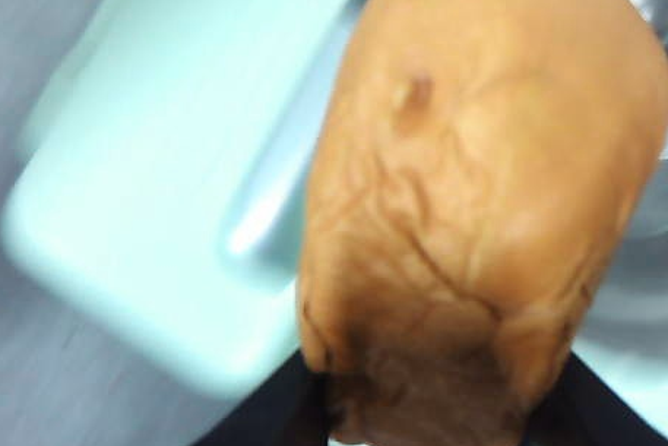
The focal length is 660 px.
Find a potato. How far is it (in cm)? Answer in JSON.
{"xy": [505, 97], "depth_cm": 8.3}
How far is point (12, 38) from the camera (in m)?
0.440
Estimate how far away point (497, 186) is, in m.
0.082
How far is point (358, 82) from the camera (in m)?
0.093
